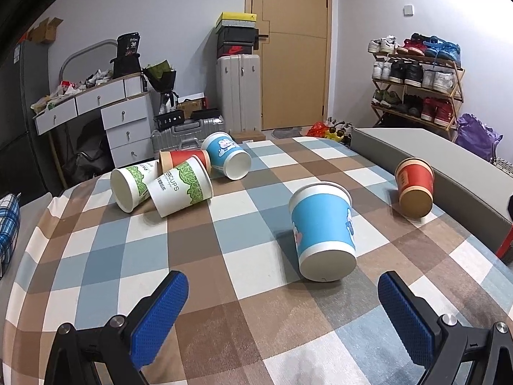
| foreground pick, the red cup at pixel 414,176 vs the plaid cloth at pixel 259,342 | the plaid cloth |
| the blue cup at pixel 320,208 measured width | 5.6 cm |
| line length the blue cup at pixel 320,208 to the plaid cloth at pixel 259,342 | 13.3 cm |
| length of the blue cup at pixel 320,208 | 10.1 cm |
